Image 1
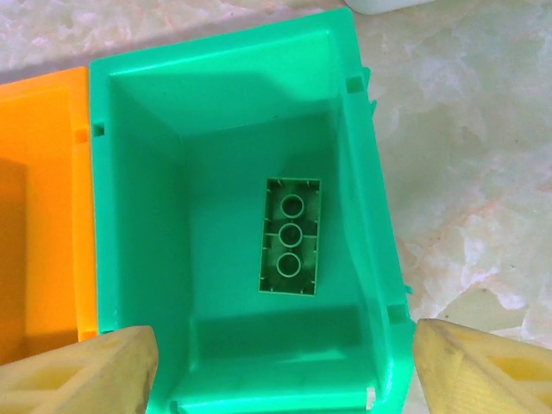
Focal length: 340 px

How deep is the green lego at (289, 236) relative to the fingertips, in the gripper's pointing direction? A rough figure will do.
Roughly 9 centimetres.
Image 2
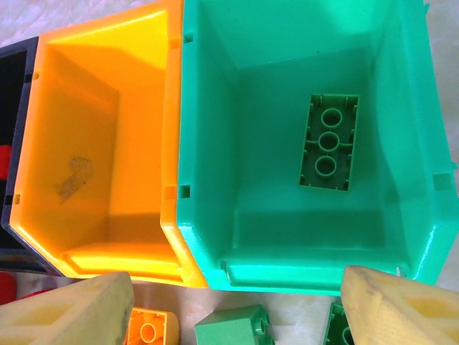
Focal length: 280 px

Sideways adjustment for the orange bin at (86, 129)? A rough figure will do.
12 centimetres to the left.
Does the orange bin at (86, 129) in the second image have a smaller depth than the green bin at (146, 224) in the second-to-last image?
No.
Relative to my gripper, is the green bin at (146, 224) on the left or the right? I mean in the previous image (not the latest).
Left.
